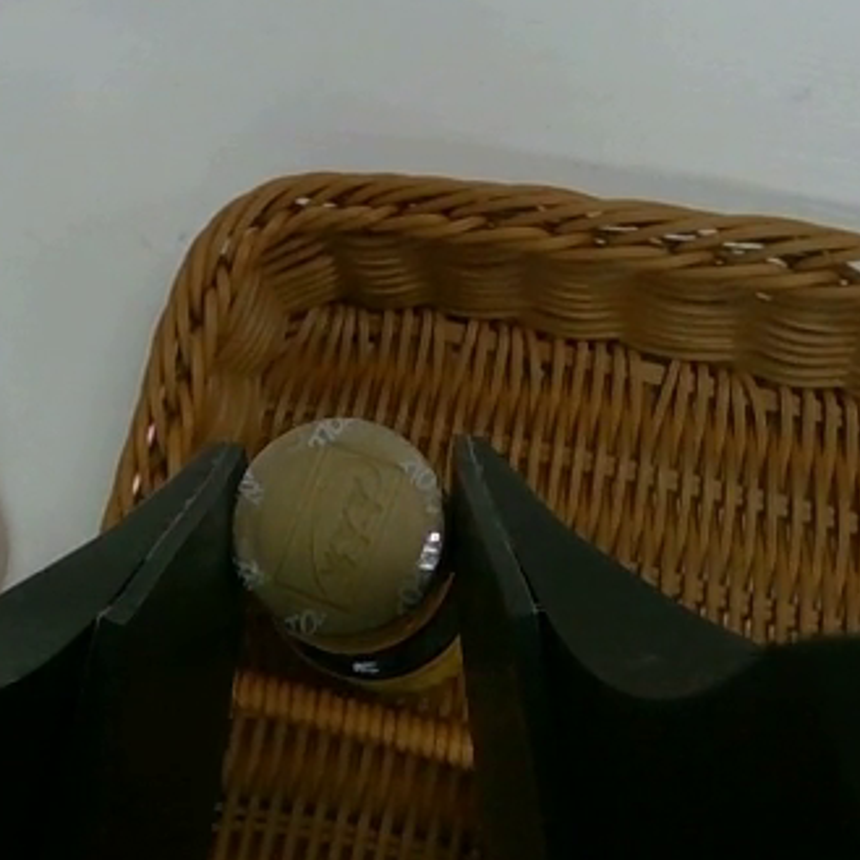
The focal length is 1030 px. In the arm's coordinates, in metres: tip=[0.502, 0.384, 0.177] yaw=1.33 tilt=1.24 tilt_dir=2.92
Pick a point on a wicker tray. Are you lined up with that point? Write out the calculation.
Wicker tray: at (816, 427)
Going straight down, the gripper lands at: (349, 463)
Offset right in the image ≈ 0.111 m
Offset up in the image ≈ 0.038 m
Image right, in the arm's axes = (cos(yaw), sin(yaw)) = (cos(1.33), sin(1.33)) = (0.238, 0.971)
Image up, in the arm's axes = (-sin(yaw), cos(yaw)) = (-0.971, 0.238)
Move = offset right * image right + offset up * image up = 0.111 * (0.238, 0.971) + 0.038 * (-0.971, 0.238) = (-0.010, 0.117) m
Target = tip + move = (0.502, 0.384) + (-0.010, 0.117) = (0.492, 0.501) m
Length of the move = sqrt((-0.010)^2 + 0.117^2) = 0.117 m
Lined up (within 0.02 m)? 0.117 >= 0.02, so no
